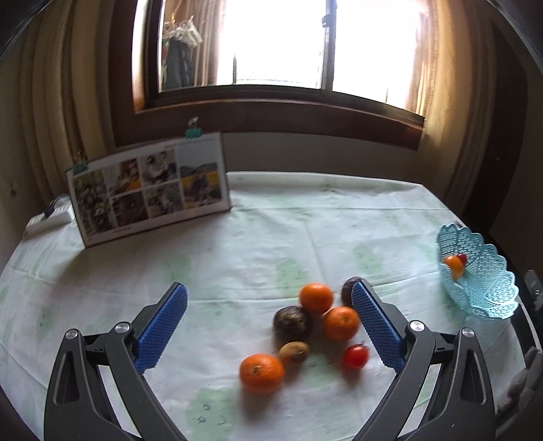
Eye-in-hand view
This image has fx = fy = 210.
- camera range to the point at (324, 336): 20 cm
- the point at (98, 203) depth estimate: 26 cm
- farthest of the point at (180, 127) and the point at (172, 365): the point at (180, 127)
- sensor-to-point at (356, 119) distance: 67 cm
- the point at (356, 119) distance from the point at (324, 336): 75 cm
- the point at (196, 61) distance from viewpoint: 144 cm
- line length the point at (180, 127) to the point at (327, 367): 76 cm
